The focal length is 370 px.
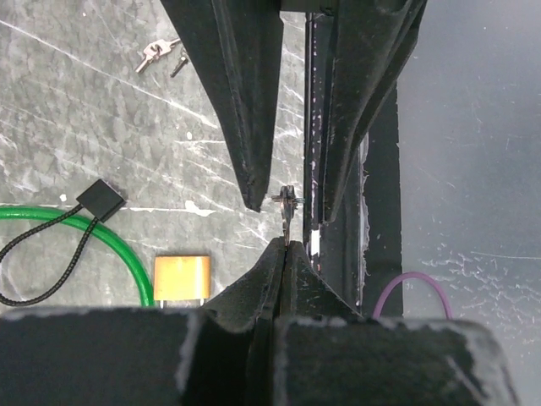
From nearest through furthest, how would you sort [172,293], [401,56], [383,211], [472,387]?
1. [472,387]
2. [401,56]
3. [172,293]
4. [383,211]

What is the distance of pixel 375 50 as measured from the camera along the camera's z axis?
0.087 metres

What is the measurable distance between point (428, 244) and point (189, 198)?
302 mm

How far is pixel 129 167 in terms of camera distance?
407 mm

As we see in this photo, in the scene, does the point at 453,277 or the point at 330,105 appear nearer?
the point at 330,105

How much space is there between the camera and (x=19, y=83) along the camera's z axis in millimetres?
399

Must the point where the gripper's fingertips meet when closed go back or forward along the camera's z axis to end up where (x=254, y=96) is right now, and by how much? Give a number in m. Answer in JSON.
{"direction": "back", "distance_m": 0.033}

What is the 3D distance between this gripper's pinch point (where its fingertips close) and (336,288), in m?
0.302

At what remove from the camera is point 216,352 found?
0.042 m

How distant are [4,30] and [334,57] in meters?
0.447

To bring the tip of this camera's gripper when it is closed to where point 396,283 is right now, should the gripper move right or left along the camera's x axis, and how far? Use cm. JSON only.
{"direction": "right", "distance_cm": 13.5}

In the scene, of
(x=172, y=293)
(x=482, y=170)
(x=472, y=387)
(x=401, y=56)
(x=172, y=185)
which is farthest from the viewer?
(x=482, y=170)

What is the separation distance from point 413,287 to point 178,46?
404 millimetres

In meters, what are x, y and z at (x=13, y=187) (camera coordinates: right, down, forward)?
(-0.255, -0.016, 0.386)

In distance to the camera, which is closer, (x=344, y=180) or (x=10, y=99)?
(x=344, y=180)

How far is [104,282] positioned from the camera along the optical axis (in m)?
0.390

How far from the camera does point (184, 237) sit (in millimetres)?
408

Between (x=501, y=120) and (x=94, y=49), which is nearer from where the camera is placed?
(x=94, y=49)

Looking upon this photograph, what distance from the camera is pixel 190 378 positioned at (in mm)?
33

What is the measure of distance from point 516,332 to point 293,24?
50.5 cm

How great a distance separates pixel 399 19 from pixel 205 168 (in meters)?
0.354

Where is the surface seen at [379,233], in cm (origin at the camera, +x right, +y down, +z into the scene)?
(13.7, 3.7, 44.3)

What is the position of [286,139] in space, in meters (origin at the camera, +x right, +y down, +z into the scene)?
(0.020, -0.077, 0.442)

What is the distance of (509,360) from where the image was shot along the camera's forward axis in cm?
45.7

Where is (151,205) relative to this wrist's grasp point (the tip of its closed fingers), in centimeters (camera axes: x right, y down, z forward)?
(-13.5, -1.5, 25.7)

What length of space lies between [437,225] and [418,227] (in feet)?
0.097

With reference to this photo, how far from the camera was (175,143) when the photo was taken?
1.372 ft
